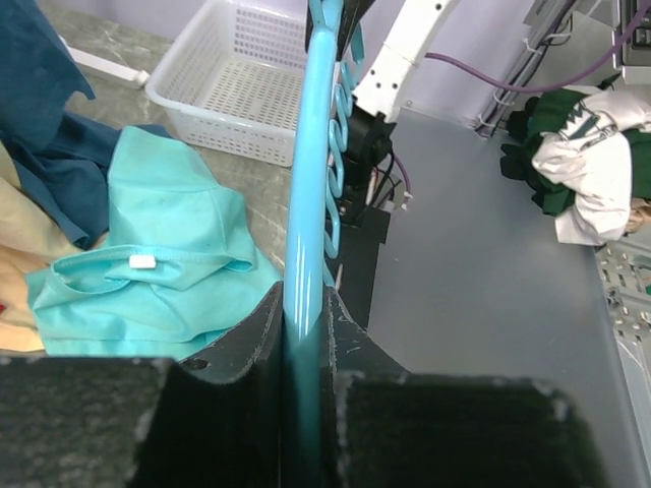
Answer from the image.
### Seen from the camera, which is farther off, point [560, 302] or the blue bar at [306, 203]?
A: point [560, 302]
B: the blue bar at [306, 203]
A: point [560, 302]

### At what distance from the camera does point [357, 356] appear? (in inches)
3 inches

### Compare point [362, 285] with point [259, 376]: which one is closer to the camera?
A: point [362, 285]
B: point [259, 376]
B: point [259, 376]

